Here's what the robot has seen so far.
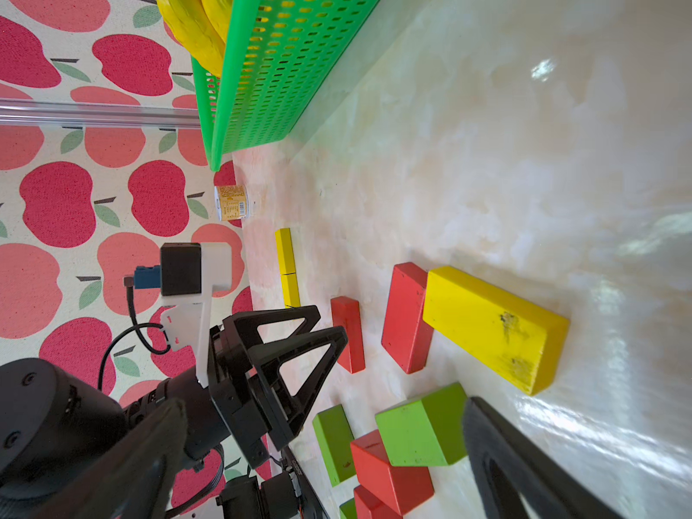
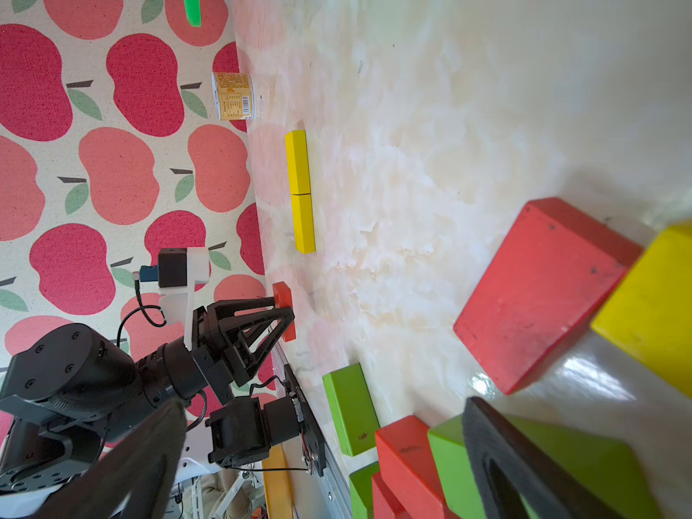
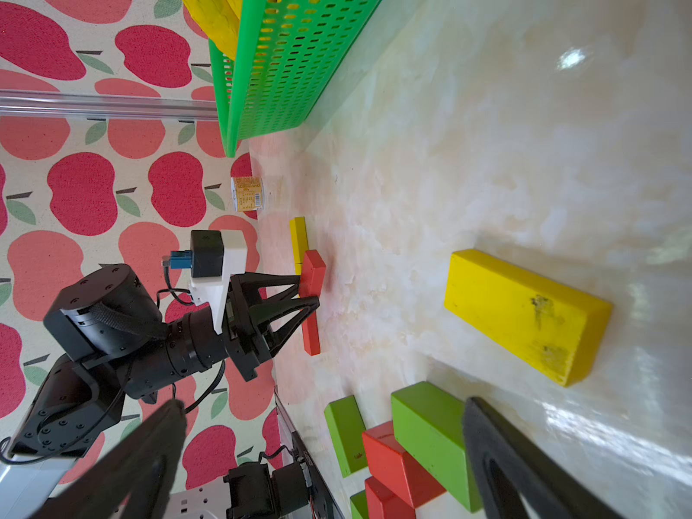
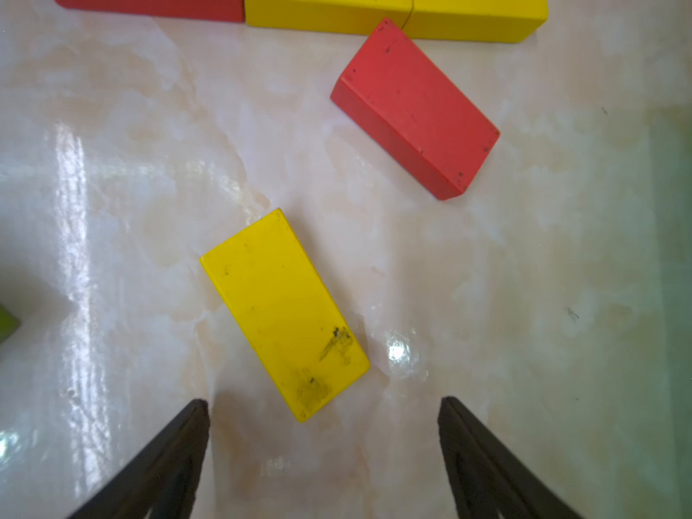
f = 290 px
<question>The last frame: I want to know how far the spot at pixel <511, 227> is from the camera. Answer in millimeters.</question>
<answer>The spot at pixel <511, 227> sits about 142 mm away.</answer>
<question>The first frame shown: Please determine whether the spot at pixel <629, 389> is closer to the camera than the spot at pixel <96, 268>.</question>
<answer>yes</answer>
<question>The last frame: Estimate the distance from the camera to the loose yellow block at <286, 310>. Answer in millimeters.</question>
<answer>The loose yellow block at <286, 310> sits about 91 mm away.</answer>
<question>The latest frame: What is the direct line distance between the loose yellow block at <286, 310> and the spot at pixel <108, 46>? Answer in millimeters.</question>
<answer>roughly 105 mm</answer>
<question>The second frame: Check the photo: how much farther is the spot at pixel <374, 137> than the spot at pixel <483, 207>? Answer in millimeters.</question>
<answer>Roughly 58 mm farther from the camera.</answer>
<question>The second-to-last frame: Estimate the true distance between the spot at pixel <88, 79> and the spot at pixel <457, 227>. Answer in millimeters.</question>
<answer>About 836 mm.</answer>
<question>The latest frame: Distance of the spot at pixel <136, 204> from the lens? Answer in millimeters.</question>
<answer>Roughly 95 mm.</answer>
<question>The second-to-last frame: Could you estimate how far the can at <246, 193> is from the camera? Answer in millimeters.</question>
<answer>622 mm or so.</answer>
